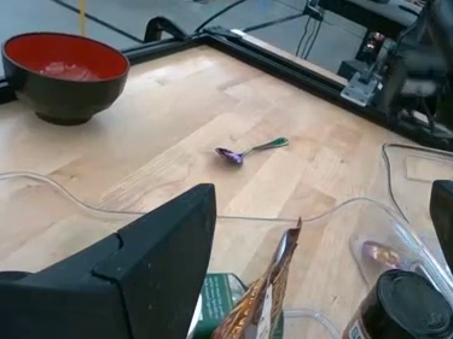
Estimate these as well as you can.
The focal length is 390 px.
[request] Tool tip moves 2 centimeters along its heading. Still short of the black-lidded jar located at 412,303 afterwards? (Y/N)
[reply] Y
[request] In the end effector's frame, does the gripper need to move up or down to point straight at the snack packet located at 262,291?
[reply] down
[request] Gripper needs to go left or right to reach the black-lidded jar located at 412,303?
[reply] right
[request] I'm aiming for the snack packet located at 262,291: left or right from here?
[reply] left
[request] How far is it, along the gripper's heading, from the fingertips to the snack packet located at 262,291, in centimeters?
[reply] 4.0 centimeters
